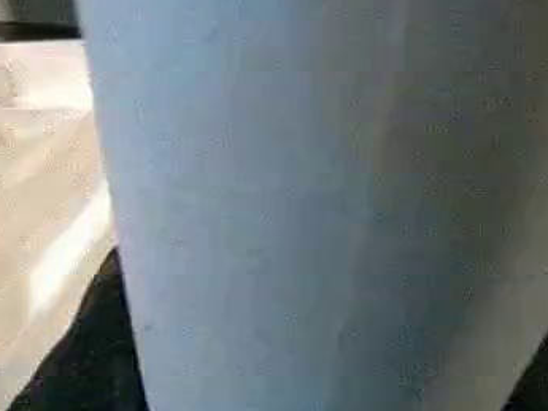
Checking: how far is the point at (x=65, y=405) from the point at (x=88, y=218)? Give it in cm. 31.0 cm
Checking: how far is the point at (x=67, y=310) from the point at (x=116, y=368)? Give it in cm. 23.2 cm
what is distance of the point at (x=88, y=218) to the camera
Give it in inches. 14.3 in
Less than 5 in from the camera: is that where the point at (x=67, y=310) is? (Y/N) N
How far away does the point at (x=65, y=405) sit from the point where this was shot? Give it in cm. 6.5 cm
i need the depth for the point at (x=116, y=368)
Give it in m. 0.071 m
